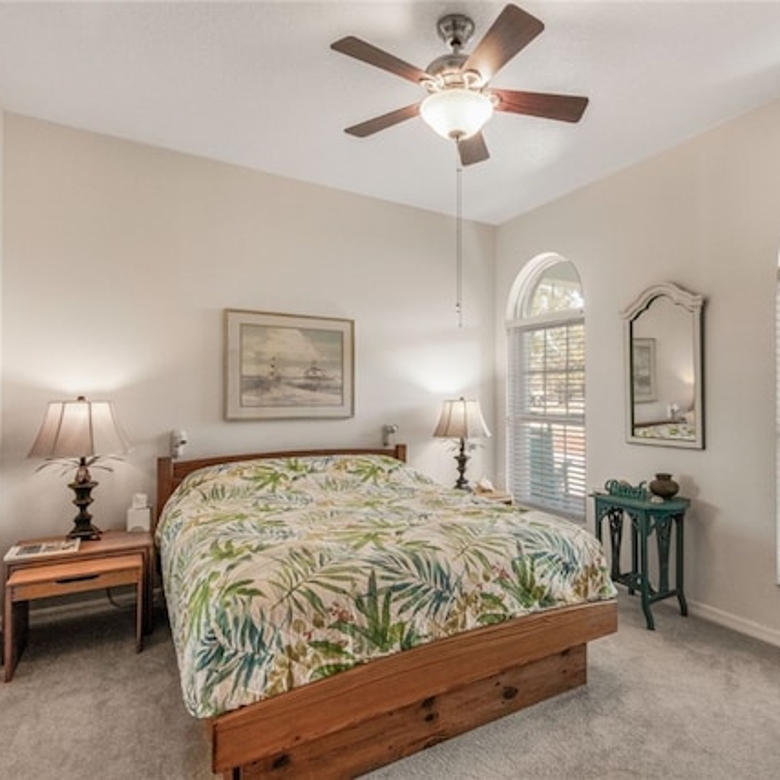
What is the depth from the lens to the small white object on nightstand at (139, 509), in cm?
317.2
